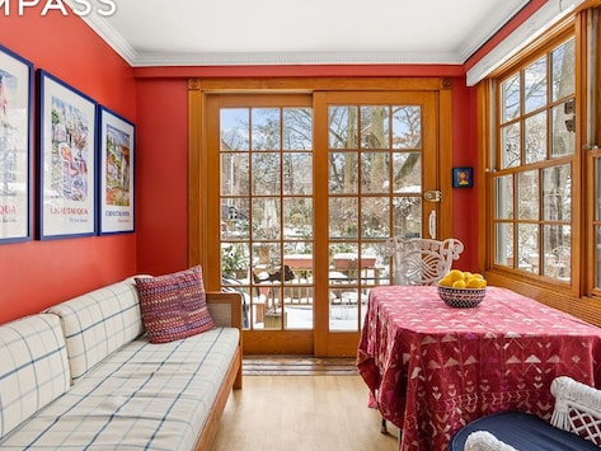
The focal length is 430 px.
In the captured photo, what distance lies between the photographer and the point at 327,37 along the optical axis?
3270mm

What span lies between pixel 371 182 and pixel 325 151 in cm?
47

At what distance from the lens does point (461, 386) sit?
63.0 inches

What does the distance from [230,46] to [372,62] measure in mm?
1167

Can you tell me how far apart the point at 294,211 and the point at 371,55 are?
144 centimetres

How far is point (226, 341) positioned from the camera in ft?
8.63

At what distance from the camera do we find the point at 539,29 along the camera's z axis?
98.7 inches

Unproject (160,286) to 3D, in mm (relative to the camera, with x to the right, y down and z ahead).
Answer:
(-905, 395, 2757)

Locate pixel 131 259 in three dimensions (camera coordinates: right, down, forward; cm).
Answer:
(-139, 28, 351)

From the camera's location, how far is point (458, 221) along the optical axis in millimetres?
3647

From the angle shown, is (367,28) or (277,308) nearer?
(367,28)

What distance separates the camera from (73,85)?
2606 millimetres

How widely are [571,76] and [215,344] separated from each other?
253cm

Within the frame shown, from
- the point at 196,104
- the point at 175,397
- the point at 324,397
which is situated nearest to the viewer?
the point at 175,397

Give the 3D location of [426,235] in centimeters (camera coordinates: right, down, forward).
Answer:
(107, 9, 367)

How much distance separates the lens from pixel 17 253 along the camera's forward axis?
2.03 meters

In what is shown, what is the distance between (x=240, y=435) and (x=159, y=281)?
1077 millimetres

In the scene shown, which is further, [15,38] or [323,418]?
[323,418]

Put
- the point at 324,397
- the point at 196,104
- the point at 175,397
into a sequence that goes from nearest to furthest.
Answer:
the point at 175,397, the point at 324,397, the point at 196,104

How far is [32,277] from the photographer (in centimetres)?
215

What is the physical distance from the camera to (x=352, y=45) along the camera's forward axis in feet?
11.2

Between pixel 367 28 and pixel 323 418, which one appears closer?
pixel 323 418

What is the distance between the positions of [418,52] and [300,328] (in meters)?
2.54
